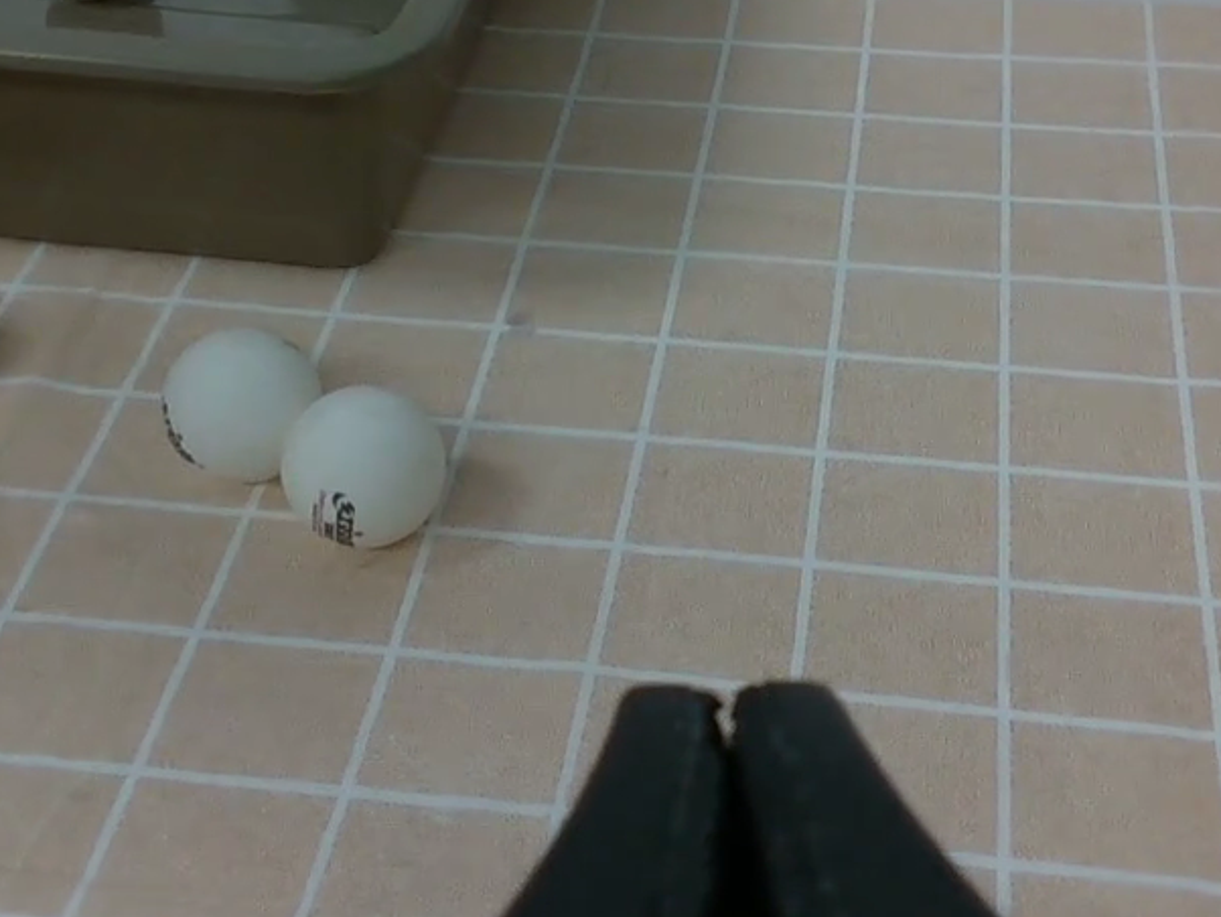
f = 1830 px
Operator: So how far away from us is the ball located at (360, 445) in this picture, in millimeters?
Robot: ~441 millimeters
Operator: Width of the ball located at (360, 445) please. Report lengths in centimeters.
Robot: ~3.9 centimeters
